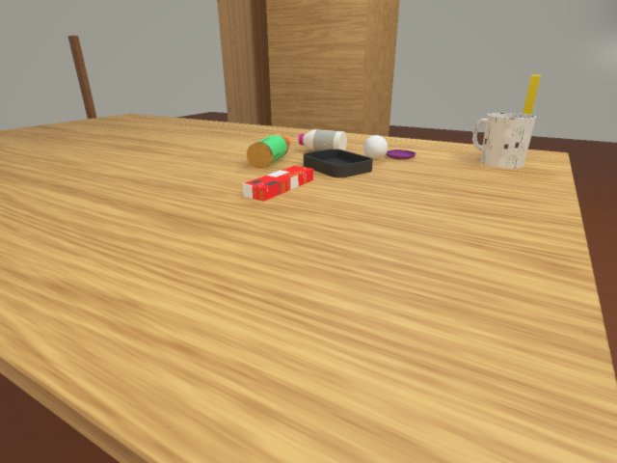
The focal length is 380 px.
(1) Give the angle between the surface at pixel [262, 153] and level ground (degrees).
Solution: 89°
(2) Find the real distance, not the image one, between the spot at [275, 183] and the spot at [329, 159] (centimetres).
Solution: 27.3 cm
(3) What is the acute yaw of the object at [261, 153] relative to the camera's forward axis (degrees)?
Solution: 17°
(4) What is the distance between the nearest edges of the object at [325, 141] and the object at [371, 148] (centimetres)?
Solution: 6.5 cm
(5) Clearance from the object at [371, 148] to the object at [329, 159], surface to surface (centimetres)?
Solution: 4.1 cm
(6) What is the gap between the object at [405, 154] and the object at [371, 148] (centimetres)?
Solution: 0.9 cm
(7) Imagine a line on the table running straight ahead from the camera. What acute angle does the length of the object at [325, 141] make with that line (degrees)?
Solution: 63°
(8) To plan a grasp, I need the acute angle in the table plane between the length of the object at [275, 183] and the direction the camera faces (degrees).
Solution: 35°
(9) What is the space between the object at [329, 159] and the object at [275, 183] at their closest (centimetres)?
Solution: 4.6 cm
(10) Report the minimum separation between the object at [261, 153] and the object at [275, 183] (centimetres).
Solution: 7.7 cm
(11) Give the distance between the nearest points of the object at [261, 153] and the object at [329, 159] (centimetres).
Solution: 5.6 cm
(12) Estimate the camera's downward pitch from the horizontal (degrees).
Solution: 24°
